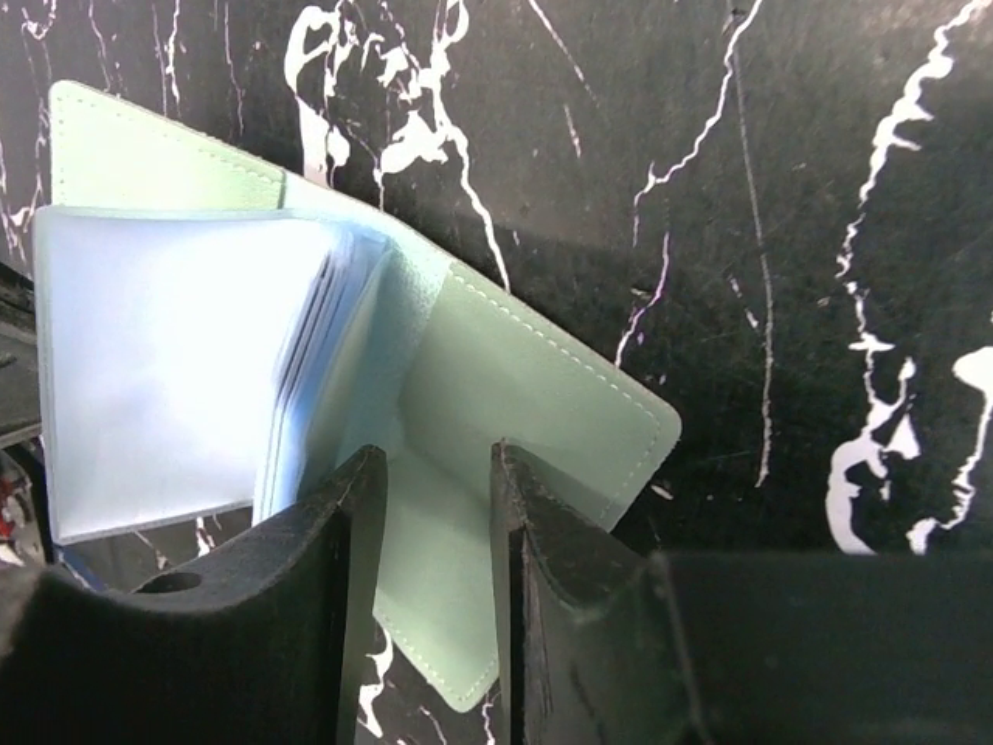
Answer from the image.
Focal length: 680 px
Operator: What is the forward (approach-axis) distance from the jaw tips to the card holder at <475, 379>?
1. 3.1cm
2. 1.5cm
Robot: 2.
